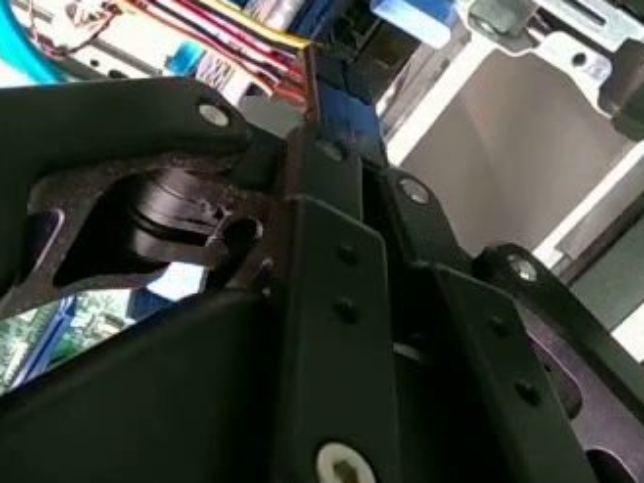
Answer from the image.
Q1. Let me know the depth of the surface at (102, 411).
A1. It's about 69 mm away.

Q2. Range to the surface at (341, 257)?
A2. It's about 96 mm away.

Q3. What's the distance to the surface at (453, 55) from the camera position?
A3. Approximately 168 mm.

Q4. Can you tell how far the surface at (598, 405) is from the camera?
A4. Close to 110 mm.

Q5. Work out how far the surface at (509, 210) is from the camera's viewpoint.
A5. About 237 mm.

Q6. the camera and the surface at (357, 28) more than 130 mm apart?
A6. yep

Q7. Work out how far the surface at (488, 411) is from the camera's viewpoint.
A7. Looks like 85 mm.

